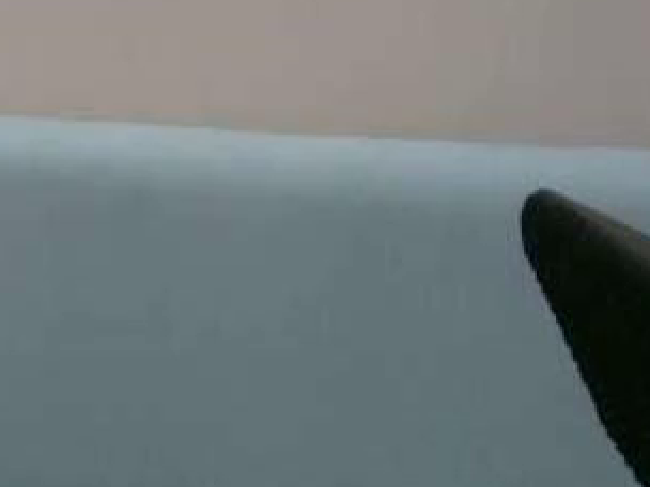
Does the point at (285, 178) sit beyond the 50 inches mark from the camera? nope
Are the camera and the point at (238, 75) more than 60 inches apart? nope
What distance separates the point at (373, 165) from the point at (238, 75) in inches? 8.3 inches
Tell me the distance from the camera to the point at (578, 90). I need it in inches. 30.8 inches
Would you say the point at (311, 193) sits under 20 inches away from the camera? nope
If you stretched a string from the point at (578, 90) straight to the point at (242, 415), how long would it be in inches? 17.2 inches
